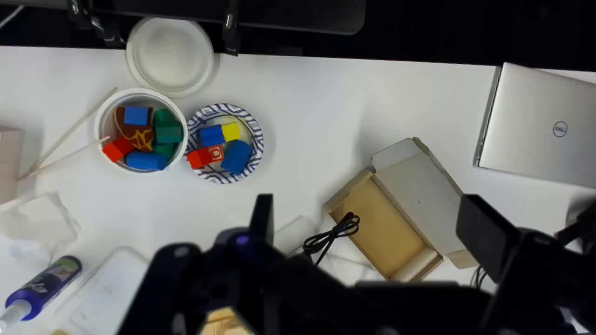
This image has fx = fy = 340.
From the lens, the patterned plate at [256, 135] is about 25.8 inches away.
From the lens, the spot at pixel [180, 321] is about 3.3 inches away.
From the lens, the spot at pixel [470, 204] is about 5.8 inches away.
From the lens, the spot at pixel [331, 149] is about 28.2 inches away.
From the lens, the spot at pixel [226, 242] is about 4.5 inches away.
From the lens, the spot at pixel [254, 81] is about 26.5 inches away.
